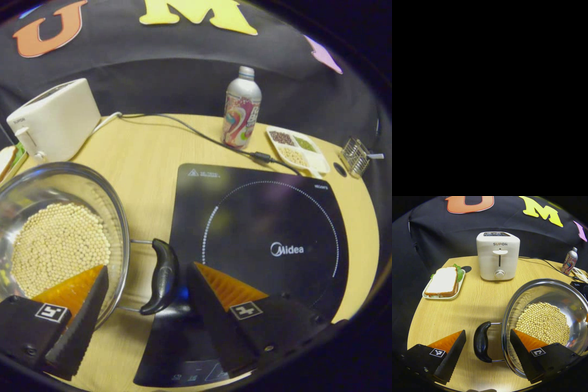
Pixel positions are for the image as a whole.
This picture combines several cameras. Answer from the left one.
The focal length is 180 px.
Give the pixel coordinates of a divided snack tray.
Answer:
[299,150]

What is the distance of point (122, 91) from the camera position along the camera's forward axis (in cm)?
44.3

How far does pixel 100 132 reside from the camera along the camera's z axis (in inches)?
15.40

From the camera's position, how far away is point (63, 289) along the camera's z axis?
0.244 ft

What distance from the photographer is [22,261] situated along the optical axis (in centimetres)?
13.9

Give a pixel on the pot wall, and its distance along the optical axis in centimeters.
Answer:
(34, 191), 17.0 centimeters

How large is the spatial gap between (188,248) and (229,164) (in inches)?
8.46

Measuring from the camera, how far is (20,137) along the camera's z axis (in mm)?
189

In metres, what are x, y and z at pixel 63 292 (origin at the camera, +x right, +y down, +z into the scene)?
(-0.078, 0.072, 0.071)

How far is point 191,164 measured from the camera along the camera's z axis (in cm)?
25.7

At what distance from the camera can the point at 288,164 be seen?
0.335m

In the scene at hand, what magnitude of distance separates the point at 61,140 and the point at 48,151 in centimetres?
4.0

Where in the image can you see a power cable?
(261, 156)

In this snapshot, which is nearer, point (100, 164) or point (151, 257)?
point (151, 257)

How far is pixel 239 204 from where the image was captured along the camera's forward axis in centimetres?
21.7

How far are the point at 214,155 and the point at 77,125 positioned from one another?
0.310 metres

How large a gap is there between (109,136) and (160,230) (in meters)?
0.309

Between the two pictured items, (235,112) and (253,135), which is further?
(253,135)

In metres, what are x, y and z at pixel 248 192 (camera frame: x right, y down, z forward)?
(0.072, -0.006, 0.229)

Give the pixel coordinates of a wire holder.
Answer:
[355, 156]

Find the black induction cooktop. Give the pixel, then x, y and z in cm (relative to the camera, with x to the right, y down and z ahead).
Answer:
(263, 240), at (8.1, 5.5, 18.9)

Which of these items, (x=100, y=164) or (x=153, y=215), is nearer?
(x=153, y=215)

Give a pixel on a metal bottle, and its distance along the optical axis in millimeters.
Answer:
(241, 108), 281 millimeters
